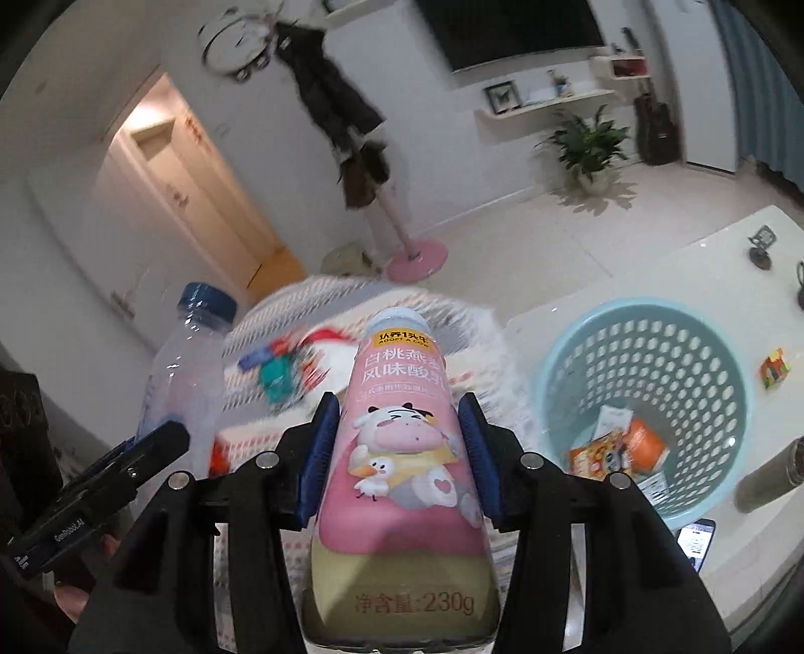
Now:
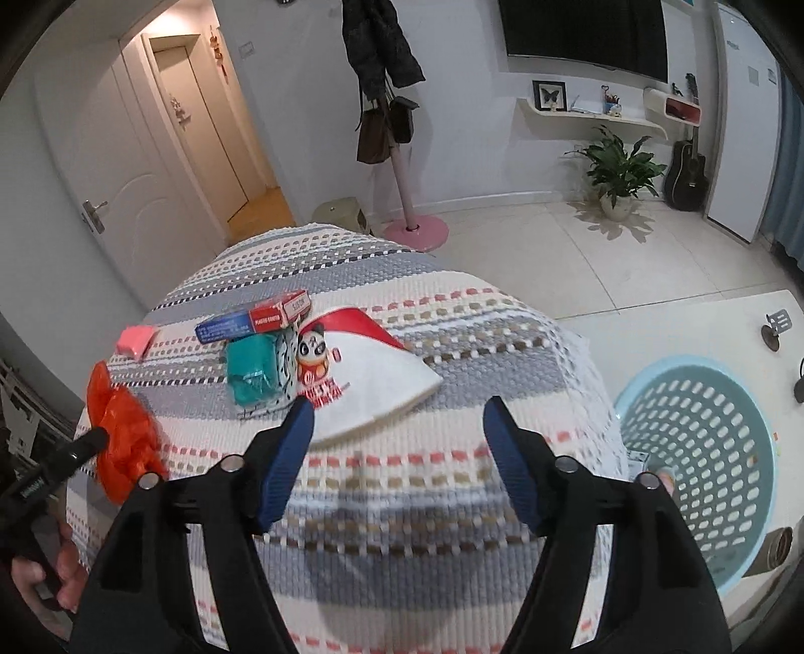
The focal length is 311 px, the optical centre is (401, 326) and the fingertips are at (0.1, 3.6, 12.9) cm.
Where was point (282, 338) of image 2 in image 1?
[291, 358]
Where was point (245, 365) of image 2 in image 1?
[272, 377]
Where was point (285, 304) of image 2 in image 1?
[291, 336]
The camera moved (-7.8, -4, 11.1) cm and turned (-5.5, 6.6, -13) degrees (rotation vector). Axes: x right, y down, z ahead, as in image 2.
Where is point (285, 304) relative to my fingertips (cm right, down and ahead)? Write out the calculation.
In image 1: (291, 336)
Lens distortion: too large to triangulate
Depth by eye ≈ 21.8 cm
Right of the camera ≈ -8.6 cm
Down from the camera ≈ -1.6 cm
From the fingertips = (right, down, depth) − fingertips = (-8.6, -1.6, 21.8) − (0.1, 3.6, 12.9) = (-8.7, -5.2, 8.9) cm
Is that point where the fingertips would close? no
